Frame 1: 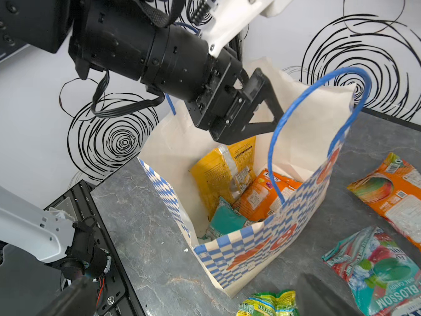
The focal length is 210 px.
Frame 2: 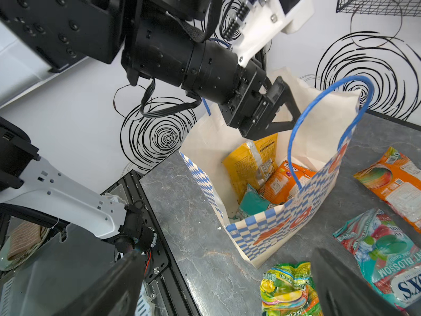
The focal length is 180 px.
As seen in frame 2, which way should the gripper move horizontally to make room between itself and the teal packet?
left
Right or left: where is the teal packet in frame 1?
right
